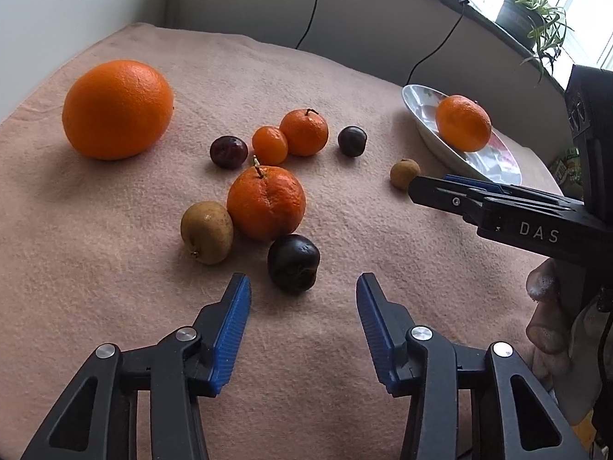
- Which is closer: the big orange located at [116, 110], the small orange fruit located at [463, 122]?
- The big orange is nearer the lens.
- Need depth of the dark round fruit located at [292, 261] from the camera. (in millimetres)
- Roughly 126 millimetres.
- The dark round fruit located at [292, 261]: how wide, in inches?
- 0.9 inches
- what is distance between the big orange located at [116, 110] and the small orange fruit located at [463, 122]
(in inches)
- 12.4 inches
